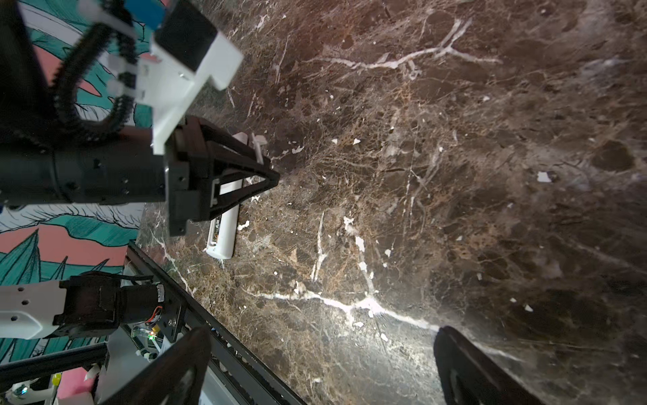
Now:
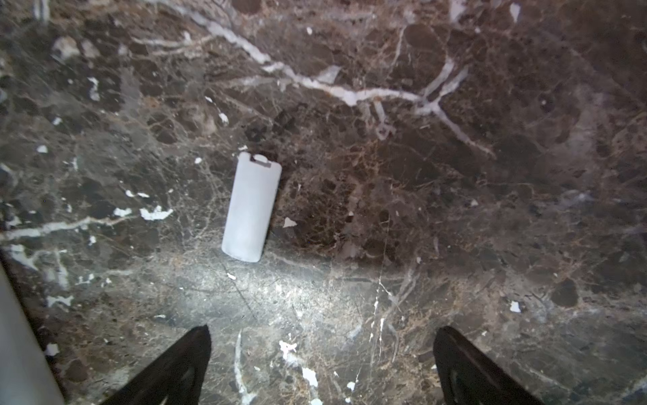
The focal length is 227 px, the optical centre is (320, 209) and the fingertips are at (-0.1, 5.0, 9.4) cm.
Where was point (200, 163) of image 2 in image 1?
[319, 121]
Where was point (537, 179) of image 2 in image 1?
[548, 64]
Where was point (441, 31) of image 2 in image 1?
[451, 8]
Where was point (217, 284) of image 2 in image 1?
[317, 182]
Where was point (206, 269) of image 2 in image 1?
[313, 175]
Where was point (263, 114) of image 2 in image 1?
[349, 88]
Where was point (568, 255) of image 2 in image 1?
[605, 118]
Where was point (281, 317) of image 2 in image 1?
[346, 200]
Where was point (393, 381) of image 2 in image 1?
[421, 251]
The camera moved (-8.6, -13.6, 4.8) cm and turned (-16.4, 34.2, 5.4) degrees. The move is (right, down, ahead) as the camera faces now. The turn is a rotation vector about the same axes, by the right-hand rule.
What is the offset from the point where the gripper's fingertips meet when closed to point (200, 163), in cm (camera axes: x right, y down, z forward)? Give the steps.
Match in image 1: (319, 121)
Lens distortion: small
Corrected for the turn = (319, 121) rotated by (16.4, -34.2, -5.4) degrees = (127, 4)
Disparity in y = 4 - 163 = -159 px
Pixels from centre = 4 - 209 = -205 px
Depth = (focal length * move down - pixels from centre * move ahead) / disparity = (227 * (-13.6) - (-205) * 4.8) / (-159) = (-3087.2 - (-984)) / (-159) = -2103.2 / (-159) = 13.2 cm
Right of the camera ~ -7.0 cm
Down from the camera ~ -2.5 cm
Offset = (right, down, depth) - fingertips = (-7.0, -2.5, 13.2) - (-0.1, 5.0, 9.4) = (-6.9, -7.5, 3.8) cm
If I closed now, would that point be between the fingertips? no
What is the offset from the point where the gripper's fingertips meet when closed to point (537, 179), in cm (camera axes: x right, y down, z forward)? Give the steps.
Match in image 1: (548, 64)
Lens distortion: small
Corrected for the turn = (548, 64) rotated by (16.4, -34.2, -5.4) degrees = (371, 7)
Disparity in y = 7 - 179 = -172 px
Pixels from centre = 7 - 209 = -202 px
Depth = (focal length * move down - pixels from centre * move ahead) / disparity = (227 * (-13.6) - (-202) * 4.8) / (-172) = (-3087.2 - (-969.6)) / (-172) = -2117.6 / (-172) = 12.3 cm
Right of the camera = (x - centre x) * depth / focal length = (537 - 320) * 12.3 / 227 = 11.8 cm
Down from the camera = (y - centre y) * depth / focal length = (179 - 209) * 12.3 / 227 = -1.6 cm
Offset = (right, down, depth) - fingertips = (11.8, -1.6, 12.3) - (-0.1, 5.0, 9.4) = (11.9, -6.6, 2.9) cm
If I closed now, would that point be between the fingertips? no
